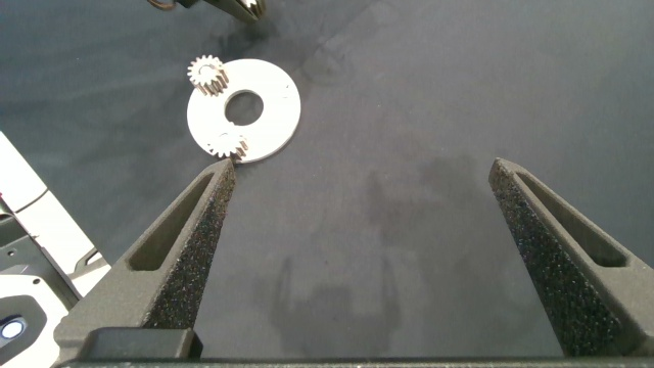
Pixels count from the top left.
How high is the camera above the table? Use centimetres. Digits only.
36.9

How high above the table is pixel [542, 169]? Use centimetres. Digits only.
0.0

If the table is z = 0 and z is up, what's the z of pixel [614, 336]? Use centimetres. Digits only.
29.5

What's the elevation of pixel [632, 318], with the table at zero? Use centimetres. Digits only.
29.8

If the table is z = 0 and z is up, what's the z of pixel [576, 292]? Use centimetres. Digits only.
28.5

